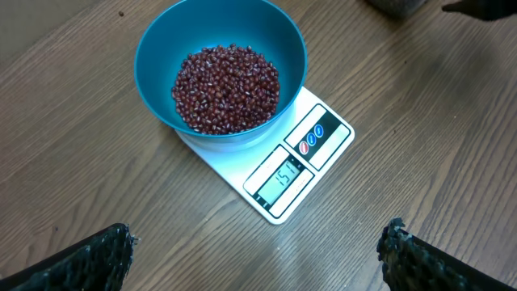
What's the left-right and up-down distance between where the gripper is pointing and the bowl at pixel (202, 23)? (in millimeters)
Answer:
68 mm left, then 66 mm up
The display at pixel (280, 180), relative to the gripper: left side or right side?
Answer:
Right
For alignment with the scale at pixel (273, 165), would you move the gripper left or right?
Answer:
Right
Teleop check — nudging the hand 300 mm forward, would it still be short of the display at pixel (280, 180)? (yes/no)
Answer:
No
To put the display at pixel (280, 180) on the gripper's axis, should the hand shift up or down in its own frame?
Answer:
Down
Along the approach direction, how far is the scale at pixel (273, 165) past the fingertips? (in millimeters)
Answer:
192 mm
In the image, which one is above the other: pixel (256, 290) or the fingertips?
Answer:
The fingertips
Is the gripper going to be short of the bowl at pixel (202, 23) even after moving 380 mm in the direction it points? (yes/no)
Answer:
No
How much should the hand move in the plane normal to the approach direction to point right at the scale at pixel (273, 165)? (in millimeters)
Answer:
13 mm right, then 81 mm down
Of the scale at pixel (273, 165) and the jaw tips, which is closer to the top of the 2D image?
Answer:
The scale at pixel (273, 165)
